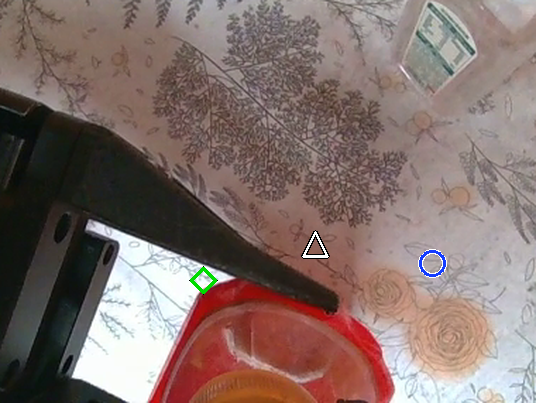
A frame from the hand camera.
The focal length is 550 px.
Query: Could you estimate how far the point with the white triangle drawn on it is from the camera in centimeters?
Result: Approximately 31.5 centimeters.
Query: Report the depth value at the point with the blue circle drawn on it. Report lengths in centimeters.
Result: Approximately 31.0 centimeters.
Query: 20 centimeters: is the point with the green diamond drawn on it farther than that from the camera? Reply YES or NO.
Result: YES.
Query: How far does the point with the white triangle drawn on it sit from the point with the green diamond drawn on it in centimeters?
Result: Approximately 6.8 centimeters.
